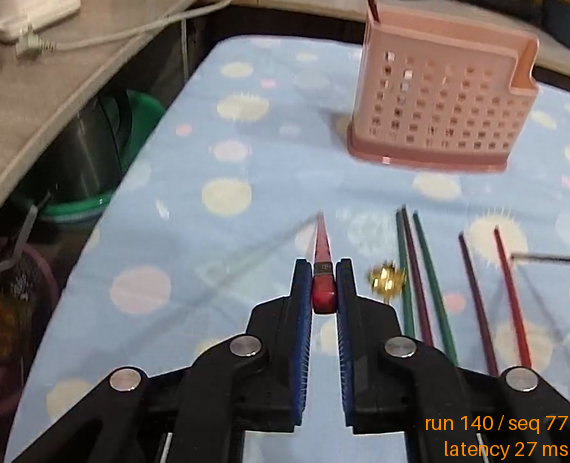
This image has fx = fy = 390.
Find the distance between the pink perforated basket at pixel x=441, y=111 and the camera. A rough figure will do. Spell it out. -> thirty-four centimetres
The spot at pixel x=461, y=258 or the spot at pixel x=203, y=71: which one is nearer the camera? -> the spot at pixel x=461, y=258
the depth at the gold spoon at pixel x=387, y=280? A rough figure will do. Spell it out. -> thirty centimetres
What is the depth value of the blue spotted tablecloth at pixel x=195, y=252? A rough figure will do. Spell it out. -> thirty-one centimetres
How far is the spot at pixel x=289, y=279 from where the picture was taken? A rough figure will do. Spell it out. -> thirty centimetres
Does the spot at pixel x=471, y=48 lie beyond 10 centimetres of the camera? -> yes
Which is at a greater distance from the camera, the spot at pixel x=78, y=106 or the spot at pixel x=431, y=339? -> the spot at pixel x=78, y=106
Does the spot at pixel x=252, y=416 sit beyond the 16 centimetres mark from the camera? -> no
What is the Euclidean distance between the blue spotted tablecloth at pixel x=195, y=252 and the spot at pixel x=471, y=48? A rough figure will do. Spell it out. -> twenty-nine centimetres
